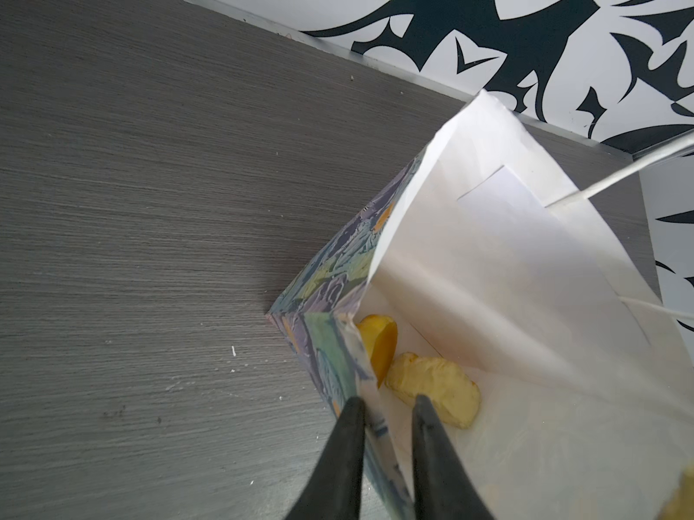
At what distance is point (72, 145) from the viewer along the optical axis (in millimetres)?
294

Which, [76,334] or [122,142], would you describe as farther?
[122,142]

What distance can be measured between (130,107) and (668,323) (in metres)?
0.462

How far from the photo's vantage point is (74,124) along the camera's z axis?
29.8cm

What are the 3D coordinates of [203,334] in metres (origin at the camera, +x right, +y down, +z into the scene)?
(-0.137, 0.067, 0.301)

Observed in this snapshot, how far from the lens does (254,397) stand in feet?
1.003

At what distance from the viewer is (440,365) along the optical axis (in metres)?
0.249

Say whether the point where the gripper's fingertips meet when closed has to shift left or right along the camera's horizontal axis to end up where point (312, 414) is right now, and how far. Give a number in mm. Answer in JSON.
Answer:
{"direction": "left", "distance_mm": 45}

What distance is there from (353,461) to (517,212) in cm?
14.2

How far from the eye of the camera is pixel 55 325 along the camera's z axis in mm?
271

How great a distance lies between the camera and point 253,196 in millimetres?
337

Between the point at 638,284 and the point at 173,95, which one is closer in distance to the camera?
the point at 638,284

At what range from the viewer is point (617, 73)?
0.412 metres

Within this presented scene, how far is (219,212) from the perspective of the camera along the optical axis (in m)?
0.322

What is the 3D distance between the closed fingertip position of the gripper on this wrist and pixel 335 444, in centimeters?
2.6

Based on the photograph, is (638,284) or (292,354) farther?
(292,354)

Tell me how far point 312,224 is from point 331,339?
0.261 meters

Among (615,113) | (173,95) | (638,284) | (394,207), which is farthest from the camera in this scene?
(615,113)

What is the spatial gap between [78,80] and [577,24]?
57.8 centimetres

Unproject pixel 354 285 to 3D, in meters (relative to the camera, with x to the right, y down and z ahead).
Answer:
(0.003, 0.008, 0.097)

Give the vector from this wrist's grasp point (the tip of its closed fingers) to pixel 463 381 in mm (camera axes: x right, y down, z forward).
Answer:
(88, 48, 143)

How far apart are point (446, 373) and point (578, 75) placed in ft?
1.636

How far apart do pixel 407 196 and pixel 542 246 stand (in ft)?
0.347

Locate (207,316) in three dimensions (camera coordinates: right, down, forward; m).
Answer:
(-0.135, 0.052, 0.304)

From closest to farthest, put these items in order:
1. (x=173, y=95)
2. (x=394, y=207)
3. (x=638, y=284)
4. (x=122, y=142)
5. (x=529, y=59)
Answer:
(x=394, y=207) → (x=638, y=284) → (x=122, y=142) → (x=173, y=95) → (x=529, y=59)

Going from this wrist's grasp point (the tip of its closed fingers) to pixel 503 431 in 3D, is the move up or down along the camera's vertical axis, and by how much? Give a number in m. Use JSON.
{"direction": "down", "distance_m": 0.078}

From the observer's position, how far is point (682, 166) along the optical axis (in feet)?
1.782
